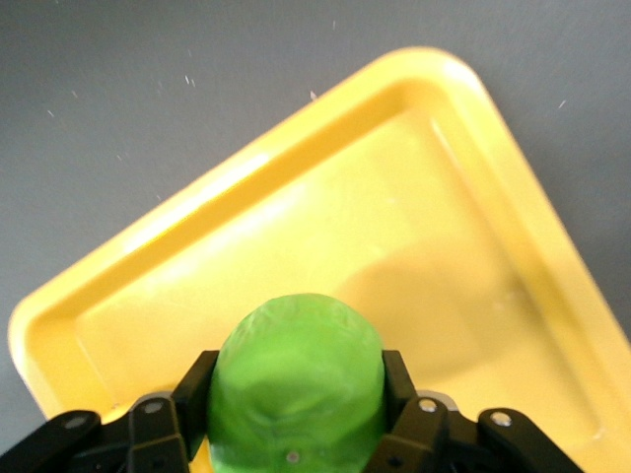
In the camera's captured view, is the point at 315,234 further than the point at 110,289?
No

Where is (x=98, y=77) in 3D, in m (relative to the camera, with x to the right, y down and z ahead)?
(-0.145, -0.106, 0.249)

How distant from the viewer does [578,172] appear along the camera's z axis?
201 millimetres

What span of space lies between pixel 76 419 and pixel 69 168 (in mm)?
213

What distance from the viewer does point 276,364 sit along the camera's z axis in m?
0.121

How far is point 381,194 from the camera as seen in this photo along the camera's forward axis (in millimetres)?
220

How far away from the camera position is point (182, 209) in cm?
21.8

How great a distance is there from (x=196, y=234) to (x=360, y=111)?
0.407 ft

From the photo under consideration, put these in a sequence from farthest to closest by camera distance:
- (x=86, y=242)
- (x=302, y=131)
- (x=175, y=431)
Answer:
(x=86, y=242) → (x=302, y=131) → (x=175, y=431)

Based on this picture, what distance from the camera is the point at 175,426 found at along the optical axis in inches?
4.08

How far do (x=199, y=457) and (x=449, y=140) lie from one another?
18.8cm

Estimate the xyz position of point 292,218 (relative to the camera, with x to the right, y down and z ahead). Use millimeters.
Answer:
(-16, -12, 232)

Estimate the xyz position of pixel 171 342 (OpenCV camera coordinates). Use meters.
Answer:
(-0.099, 0.071, 0.257)

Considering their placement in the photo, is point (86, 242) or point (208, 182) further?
point (86, 242)

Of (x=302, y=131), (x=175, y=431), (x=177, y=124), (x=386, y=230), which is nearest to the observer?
(x=175, y=431)

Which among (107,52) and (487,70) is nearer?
(487,70)

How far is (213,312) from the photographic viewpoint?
0.249 metres

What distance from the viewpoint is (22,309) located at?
0.247 meters

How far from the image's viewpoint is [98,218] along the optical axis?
0.261 metres

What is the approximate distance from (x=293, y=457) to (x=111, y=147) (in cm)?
22.9

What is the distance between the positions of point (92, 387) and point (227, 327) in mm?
113

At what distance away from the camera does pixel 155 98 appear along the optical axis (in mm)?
243

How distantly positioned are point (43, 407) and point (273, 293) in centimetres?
17.2
